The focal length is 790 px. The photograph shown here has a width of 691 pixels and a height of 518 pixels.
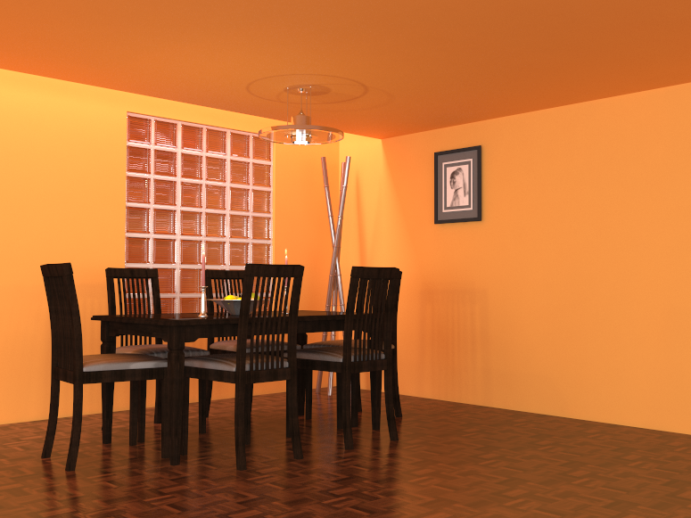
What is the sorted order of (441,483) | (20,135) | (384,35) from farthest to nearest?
1. (20,135)
2. (384,35)
3. (441,483)

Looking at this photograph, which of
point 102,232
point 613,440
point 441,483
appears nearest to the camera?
point 441,483

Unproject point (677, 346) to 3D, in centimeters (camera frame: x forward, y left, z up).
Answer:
(388, -163, -43)

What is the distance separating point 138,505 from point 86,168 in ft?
7.72

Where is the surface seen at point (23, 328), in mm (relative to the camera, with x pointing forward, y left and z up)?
(4121, 1679, -363)

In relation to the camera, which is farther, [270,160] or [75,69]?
[270,160]

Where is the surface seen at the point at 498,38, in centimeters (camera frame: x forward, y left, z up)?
(320, -62, 89)

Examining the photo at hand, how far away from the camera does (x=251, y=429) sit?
3.93 m

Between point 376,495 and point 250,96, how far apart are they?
232 centimetres

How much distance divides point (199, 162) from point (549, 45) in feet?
7.90

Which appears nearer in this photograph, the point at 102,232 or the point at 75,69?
the point at 75,69

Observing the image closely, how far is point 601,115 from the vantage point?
13.8 feet

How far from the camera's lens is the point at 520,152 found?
15.0 feet

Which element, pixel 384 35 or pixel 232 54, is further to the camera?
pixel 232 54

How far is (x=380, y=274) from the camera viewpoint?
3.56 m

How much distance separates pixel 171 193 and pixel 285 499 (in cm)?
258

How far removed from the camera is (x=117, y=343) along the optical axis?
4483 millimetres

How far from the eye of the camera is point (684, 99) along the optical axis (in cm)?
389

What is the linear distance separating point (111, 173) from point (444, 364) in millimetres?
2306

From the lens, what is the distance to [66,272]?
120 inches

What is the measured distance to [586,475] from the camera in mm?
2989

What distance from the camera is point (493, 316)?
468 cm

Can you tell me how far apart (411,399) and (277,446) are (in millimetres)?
1615
